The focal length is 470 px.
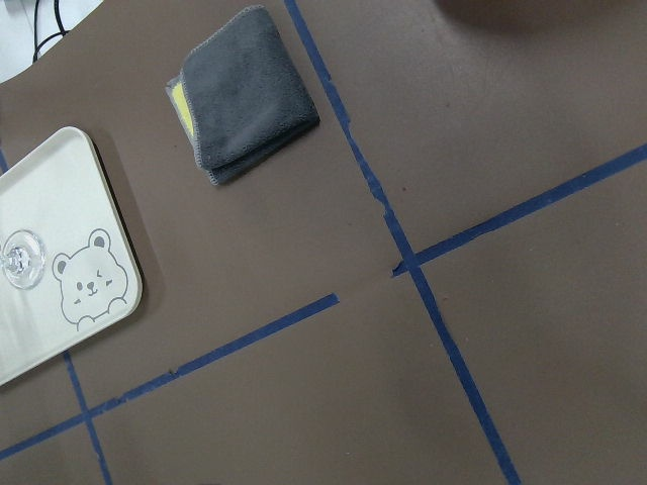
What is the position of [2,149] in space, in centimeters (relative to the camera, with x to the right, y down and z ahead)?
(-39.4, -11.2, 56.9)

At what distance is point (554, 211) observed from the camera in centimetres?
34.5

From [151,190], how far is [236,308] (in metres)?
0.156

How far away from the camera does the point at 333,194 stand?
1.342 ft

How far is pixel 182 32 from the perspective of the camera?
474 millimetres

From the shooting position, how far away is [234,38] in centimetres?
43.5

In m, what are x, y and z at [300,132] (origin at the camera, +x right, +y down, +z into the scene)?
(-0.022, -0.098, 0.422)

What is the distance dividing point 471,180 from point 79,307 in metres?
0.431

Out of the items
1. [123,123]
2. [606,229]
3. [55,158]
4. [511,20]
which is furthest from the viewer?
[55,158]

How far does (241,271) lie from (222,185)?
8.5 cm

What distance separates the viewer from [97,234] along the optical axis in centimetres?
50.7

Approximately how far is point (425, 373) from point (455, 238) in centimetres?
11.1

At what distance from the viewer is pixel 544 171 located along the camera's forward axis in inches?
13.68

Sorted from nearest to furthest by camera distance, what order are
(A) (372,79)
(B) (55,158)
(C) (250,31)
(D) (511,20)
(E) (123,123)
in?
1. (D) (511,20)
2. (A) (372,79)
3. (C) (250,31)
4. (E) (123,123)
5. (B) (55,158)

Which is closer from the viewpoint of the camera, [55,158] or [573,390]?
[573,390]

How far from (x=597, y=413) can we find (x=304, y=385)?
0.228 metres

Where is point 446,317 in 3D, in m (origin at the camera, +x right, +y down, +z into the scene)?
(0.097, 0.061, 0.372)

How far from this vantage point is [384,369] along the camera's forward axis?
0.389 metres

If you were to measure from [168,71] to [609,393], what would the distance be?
0.482 meters

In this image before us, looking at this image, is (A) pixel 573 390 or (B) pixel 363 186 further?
(B) pixel 363 186

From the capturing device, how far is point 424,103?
1.251ft

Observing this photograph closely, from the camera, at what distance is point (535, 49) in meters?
0.351

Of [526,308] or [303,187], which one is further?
[303,187]
